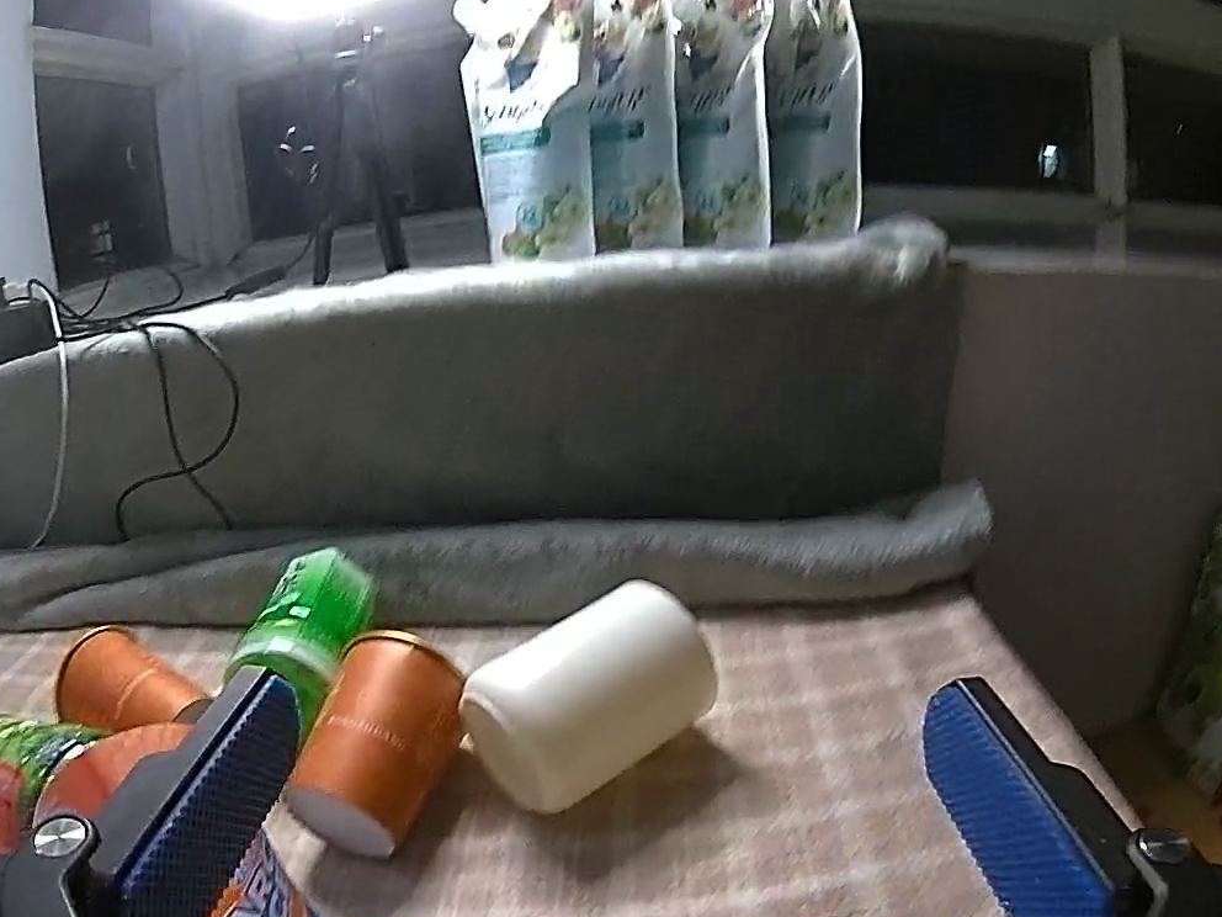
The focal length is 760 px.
In a mirrored copy of this image, which would be further right, the orange cup at x=386, y=738 or the white cup at x=584, y=699? Return JSON. -> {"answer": "the orange cup"}
If the image is rotated 180 degrees, which side of the orange cup at x=386, y=738 does the white cup at x=584, y=699 end up on: left or right? Return JSON. -> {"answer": "left"}
